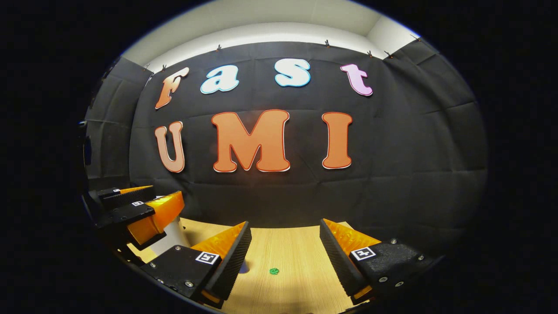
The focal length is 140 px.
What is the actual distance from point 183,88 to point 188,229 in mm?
938

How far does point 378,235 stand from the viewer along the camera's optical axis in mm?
633

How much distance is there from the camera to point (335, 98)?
564 mm

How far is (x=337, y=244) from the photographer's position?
8.5 centimetres

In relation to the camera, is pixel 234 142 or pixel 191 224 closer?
pixel 234 142

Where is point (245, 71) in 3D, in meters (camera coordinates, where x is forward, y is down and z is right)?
(0.569, -0.522, -0.176)

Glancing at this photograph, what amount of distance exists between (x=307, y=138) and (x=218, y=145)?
40.6 centimetres

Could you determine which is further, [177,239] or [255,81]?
[255,81]

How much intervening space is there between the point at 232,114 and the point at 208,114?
5.30 inches

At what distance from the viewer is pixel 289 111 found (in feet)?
1.884

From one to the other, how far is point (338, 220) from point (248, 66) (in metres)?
1.065

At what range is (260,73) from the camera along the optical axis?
567mm

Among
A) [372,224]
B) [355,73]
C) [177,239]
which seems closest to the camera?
[177,239]

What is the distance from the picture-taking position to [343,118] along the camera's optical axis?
1.877 ft

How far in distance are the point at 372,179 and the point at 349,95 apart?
1.636 ft

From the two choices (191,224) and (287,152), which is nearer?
(287,152)

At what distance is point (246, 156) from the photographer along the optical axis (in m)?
0.598

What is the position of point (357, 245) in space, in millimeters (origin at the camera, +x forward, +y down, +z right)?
(77, 74, 60)

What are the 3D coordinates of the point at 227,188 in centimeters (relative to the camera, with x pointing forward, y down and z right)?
(63.1, 15.3, -25.3)

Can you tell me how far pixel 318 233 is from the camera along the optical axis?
1.958 feet

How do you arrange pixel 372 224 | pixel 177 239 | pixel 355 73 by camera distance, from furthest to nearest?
pixel 372 224, pixel 355 73, pixel 177 239

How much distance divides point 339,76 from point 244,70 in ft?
1.628

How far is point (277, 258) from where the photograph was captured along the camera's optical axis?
1.394 ft
